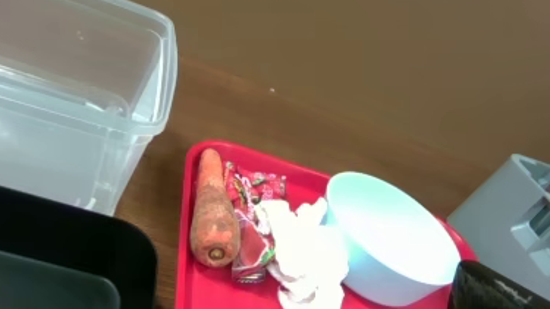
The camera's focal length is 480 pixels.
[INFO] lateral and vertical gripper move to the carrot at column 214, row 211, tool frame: left: 0.2 in, down: 5.1 in
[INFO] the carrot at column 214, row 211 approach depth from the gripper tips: 7.7 in
